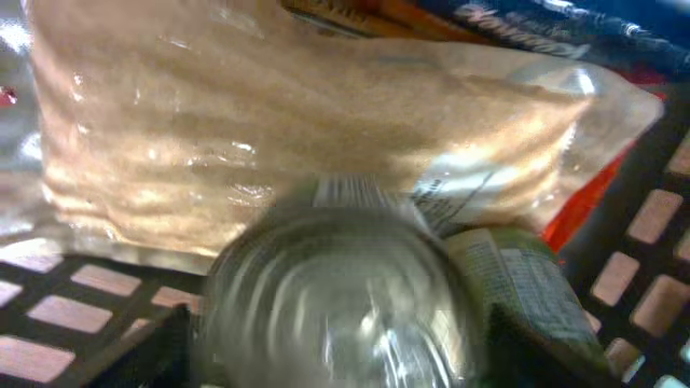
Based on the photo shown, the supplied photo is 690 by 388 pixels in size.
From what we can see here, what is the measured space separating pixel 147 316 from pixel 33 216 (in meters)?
0.070

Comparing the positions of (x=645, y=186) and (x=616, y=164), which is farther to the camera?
(x=645, y=186)

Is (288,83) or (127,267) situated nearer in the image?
(288,83)

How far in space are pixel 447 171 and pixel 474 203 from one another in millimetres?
20

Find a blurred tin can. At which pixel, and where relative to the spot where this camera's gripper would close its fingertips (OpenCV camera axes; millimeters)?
[335,291], offset (-1, -14, -20)

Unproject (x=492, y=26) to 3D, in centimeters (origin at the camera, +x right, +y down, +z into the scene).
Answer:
(4.6, -5.1, 10.6)

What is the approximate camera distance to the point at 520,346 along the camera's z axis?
0.071m

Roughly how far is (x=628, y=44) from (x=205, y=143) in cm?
14.3

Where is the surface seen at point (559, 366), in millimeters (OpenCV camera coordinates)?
(39, 31, 62)

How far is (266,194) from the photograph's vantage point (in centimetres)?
14.4

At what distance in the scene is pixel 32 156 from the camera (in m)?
0.147

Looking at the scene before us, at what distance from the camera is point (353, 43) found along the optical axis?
0.124 meters

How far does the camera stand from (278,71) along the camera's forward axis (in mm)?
124

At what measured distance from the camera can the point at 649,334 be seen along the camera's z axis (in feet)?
0.499

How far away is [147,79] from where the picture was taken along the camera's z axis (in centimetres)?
12.6

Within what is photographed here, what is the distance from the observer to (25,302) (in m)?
0.140

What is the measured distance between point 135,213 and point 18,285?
0.182 feet
